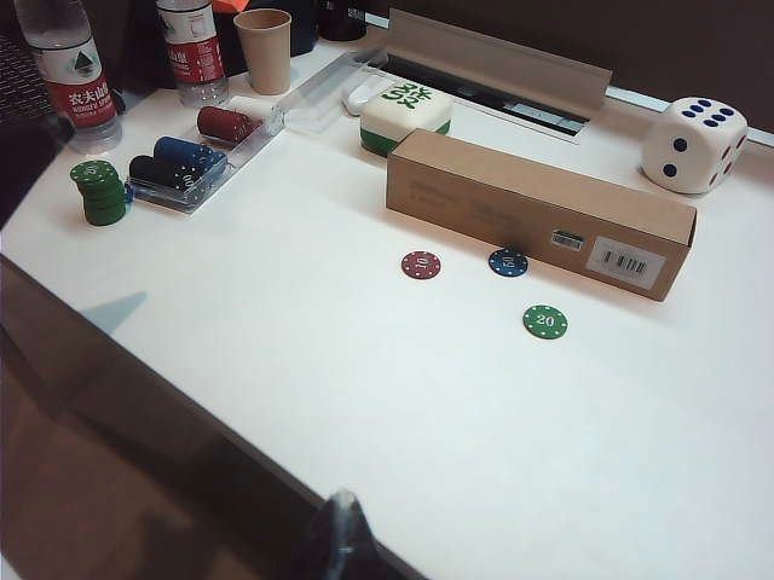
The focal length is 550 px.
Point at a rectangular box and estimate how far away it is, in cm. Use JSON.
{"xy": [541, 212], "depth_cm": 51.5}
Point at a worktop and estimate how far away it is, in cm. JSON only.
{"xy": [364, 400], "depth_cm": 42.8}
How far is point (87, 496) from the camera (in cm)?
106.0
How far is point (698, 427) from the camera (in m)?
0.422
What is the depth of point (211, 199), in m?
0.604
